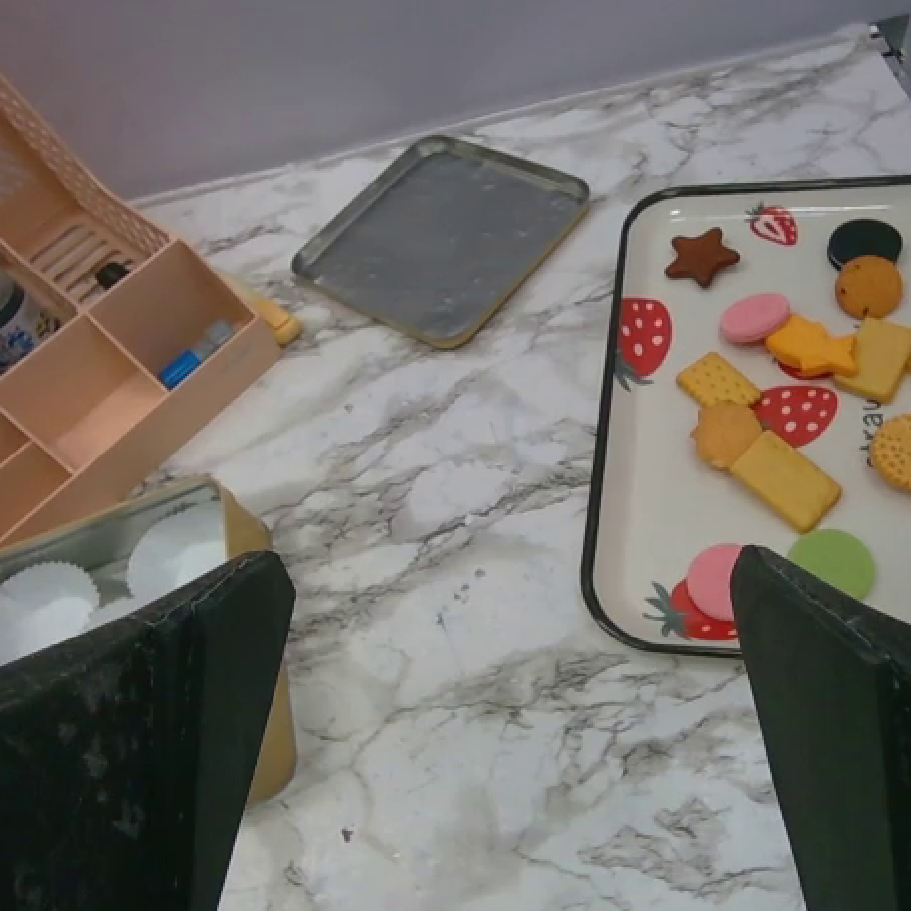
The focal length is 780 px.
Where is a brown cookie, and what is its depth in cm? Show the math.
Pixel: (870, 283)
Opposite edges: (836, 286), (902, 286)
Span in pixels = 902 − 836 = 66 px
Real span ≈ 4.0 cm
Distance from the camera = focal length × real span / span in pixels = 780 × 4.0 / 66 = 47.3 cm
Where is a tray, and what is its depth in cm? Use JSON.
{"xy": [444, 233], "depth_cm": 62.4}
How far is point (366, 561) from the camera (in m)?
0.483
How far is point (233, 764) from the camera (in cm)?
12.4
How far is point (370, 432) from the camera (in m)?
0.534
